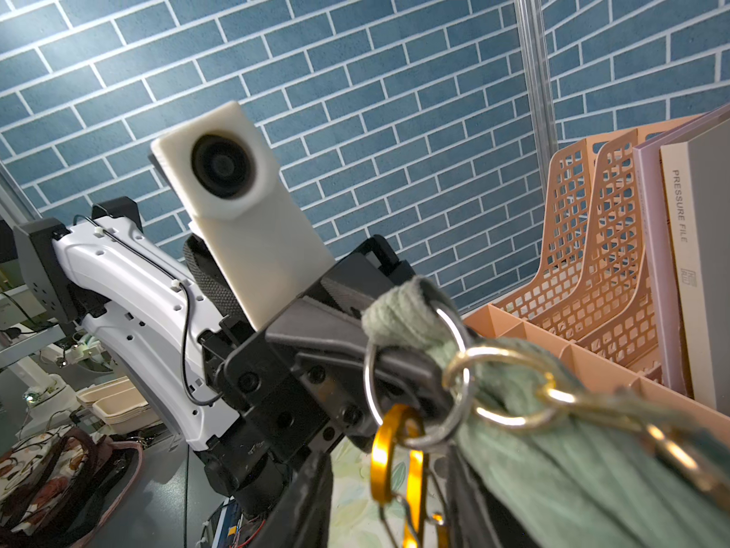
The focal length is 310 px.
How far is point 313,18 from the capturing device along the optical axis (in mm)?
572

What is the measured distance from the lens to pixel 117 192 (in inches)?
23.53

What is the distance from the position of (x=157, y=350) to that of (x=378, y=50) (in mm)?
598

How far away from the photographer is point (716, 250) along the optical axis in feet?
0.744

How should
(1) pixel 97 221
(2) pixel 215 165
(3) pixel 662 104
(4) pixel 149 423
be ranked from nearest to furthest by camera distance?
1. (2) pixel 215 165
2. (1) pixel 97 221
3. (3) pixel 662 104
4. (4) pixel 149 423

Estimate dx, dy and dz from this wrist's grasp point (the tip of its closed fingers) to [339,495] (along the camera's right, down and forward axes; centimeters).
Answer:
(-4.1, 23.6, 33.1)

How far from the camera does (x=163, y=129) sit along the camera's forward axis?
1.900ft

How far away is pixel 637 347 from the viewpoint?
0.404 m

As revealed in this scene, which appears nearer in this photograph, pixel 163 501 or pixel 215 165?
pixel 215 165

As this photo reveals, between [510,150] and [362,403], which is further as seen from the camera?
[510,150]

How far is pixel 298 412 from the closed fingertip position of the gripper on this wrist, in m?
0.062

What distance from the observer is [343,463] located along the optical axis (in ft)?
1.535

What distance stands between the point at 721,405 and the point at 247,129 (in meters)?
0.412

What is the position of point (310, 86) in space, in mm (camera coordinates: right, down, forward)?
(-100, -329, 599)

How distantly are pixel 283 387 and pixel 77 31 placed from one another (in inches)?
27.60

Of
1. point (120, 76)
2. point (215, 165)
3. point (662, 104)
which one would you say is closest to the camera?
point (215, 165)

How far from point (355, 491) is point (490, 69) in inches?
30.30

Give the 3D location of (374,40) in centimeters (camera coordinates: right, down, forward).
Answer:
(2.0, -41.1, 59.7)

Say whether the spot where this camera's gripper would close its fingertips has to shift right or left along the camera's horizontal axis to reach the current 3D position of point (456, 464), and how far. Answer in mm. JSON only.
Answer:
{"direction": "right", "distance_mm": 18}

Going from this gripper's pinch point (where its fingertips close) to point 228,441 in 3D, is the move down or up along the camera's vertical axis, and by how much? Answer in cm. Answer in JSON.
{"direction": "down", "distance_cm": 14.3}

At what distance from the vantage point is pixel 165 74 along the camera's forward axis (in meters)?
0.559

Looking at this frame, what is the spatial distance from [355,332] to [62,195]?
73.3 cm

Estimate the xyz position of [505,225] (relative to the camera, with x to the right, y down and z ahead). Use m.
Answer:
(0.350, -0.110, 0.749)

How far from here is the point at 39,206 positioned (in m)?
0.585

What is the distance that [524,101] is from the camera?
67.6 cm

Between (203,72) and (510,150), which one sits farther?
(510,150)

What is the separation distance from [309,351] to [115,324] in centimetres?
33.8
